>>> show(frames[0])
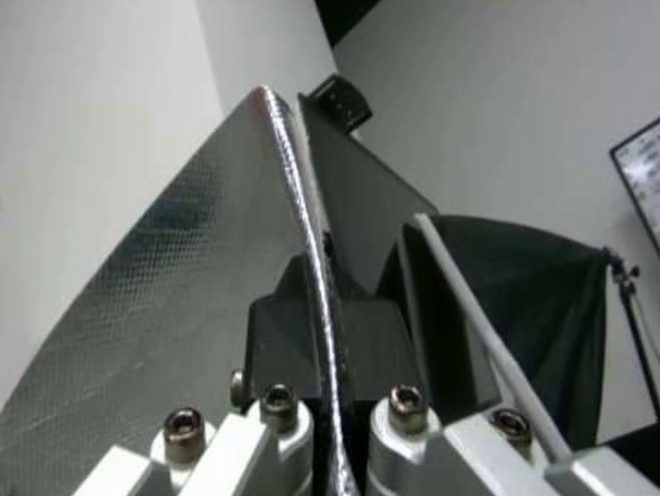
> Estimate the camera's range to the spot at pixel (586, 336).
approximately 1.27 m
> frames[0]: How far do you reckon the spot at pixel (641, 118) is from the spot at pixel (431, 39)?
approximately 1.11 m
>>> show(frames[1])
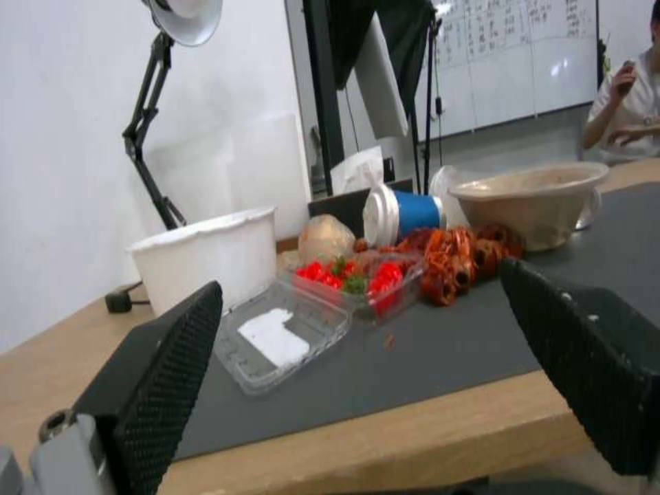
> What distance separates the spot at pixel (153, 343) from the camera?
approximately 0.08 m
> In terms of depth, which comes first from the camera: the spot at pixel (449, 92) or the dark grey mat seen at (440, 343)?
the dark grey mat seen at (440, 343)
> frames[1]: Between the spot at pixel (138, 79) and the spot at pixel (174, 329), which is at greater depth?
the spot at pixel (138, 79)
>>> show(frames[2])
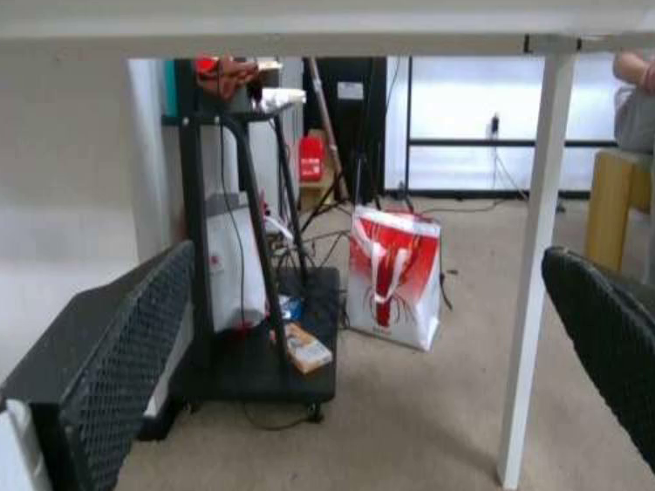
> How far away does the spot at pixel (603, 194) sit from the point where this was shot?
approximately 1.77 m
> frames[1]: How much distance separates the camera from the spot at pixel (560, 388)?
approximately 0.09 m
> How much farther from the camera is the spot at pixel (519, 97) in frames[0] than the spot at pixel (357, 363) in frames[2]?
1.36 m
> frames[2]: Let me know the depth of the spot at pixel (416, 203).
approximately 2.82 m
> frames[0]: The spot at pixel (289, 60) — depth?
approximately 1.75 m
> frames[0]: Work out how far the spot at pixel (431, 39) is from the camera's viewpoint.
approximately 2.95 m
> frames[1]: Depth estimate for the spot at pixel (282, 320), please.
approximately 0.36 m
